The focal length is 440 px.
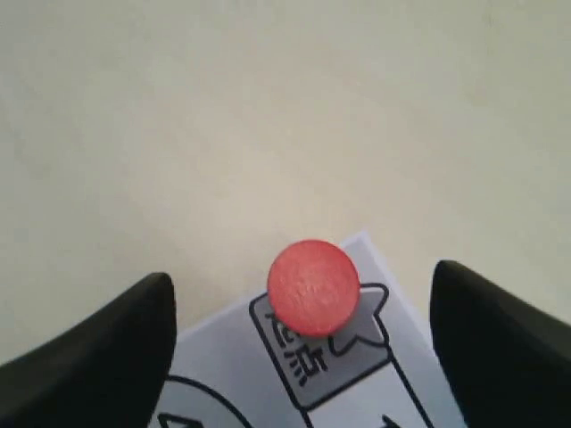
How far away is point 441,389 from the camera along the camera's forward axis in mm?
190

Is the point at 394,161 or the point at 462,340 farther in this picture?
the point at 394,161

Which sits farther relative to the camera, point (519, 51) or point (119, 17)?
point (119, 17)

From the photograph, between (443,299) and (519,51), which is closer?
(443,299)

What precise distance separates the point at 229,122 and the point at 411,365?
0.15 m

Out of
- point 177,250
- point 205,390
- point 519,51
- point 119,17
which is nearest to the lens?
point 205,390

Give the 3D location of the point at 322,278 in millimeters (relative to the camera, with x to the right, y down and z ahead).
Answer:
(13, 29, 155)

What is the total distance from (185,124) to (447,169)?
14.2cm

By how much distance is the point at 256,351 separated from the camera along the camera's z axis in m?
0.20

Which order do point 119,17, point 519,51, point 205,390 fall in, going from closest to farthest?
1. point 205,390
2. point 519,51
3. point 119,17

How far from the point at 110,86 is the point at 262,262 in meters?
0.14

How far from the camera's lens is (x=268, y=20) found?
264mm

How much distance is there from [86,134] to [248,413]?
0.17 m

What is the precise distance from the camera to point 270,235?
0.718 feet

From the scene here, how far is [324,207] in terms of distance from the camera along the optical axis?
0.22m

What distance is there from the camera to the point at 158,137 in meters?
0.24

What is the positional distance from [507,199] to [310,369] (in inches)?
4.93

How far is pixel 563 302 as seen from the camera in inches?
7.88

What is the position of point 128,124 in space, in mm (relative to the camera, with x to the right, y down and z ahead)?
(-87, -41, 247)

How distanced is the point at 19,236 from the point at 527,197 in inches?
10.14

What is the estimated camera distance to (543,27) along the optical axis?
252 mm

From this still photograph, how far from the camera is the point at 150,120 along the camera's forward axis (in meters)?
0.25

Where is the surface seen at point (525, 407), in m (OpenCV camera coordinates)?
(0.040, 0.035, 0.074)
